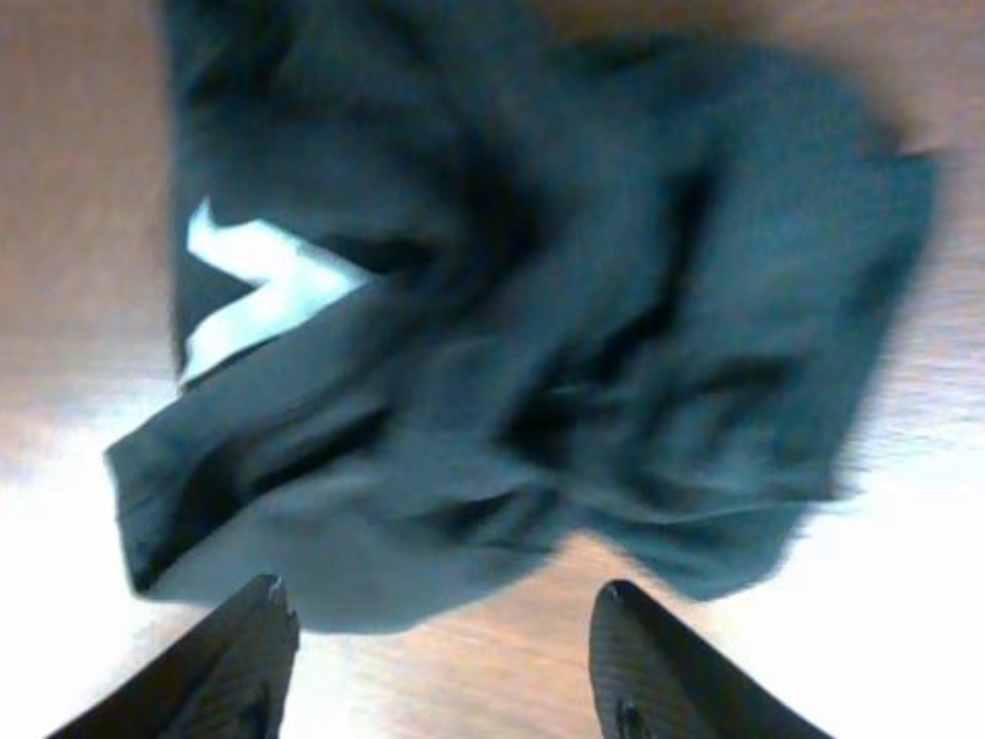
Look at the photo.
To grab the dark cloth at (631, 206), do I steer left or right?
Right.
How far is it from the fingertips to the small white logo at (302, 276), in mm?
128 millimeters.
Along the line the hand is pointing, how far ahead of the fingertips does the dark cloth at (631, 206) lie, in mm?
120 millimeters.
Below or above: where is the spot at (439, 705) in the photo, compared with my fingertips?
Below.
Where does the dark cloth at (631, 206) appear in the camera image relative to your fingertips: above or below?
Above.
